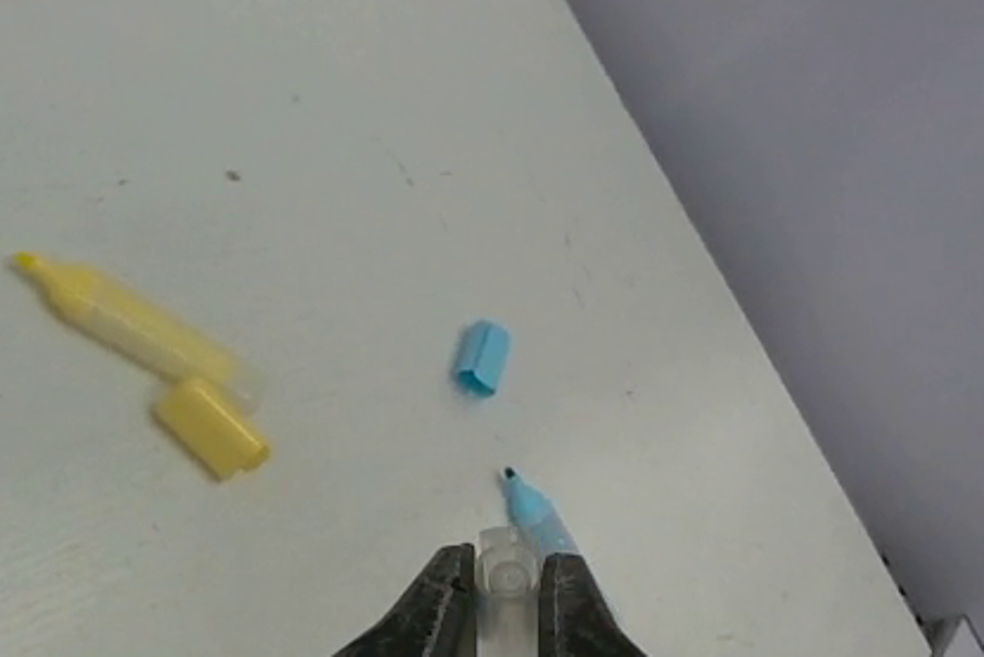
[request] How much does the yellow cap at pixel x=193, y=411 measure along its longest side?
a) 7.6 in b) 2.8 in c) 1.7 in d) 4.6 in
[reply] c
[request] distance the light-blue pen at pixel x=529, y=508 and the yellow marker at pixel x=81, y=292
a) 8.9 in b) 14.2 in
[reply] a
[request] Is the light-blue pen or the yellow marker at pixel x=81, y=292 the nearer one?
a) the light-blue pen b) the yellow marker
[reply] b
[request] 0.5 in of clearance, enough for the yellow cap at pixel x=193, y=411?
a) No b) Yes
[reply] a
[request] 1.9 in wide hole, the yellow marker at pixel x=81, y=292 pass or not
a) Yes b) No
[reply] a
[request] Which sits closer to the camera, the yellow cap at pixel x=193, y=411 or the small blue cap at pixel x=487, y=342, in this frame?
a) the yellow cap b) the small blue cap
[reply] a
